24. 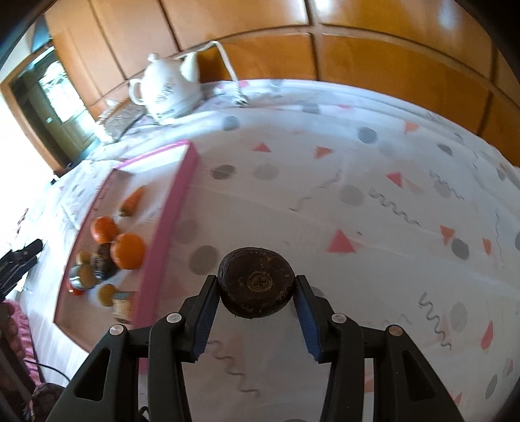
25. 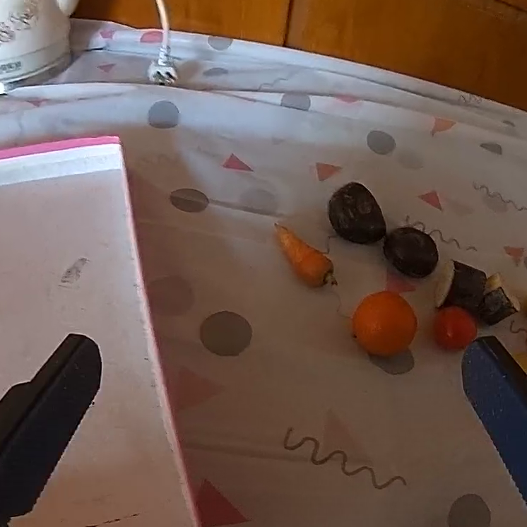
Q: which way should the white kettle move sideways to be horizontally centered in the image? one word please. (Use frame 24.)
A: right
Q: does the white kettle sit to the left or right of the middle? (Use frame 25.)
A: left
